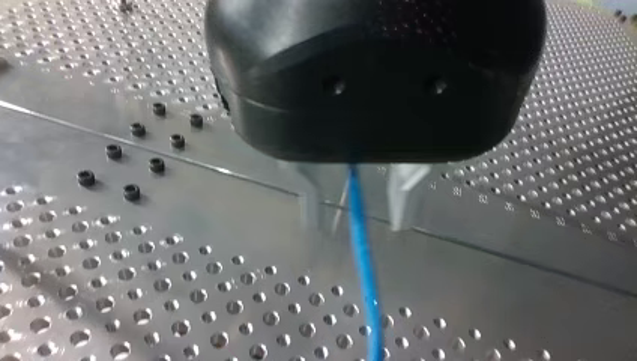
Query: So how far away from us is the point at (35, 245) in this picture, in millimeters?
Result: 244 millimeters
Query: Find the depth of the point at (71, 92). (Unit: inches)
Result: 13.8 inches
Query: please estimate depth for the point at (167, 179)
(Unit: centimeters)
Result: 30.0 centimeters
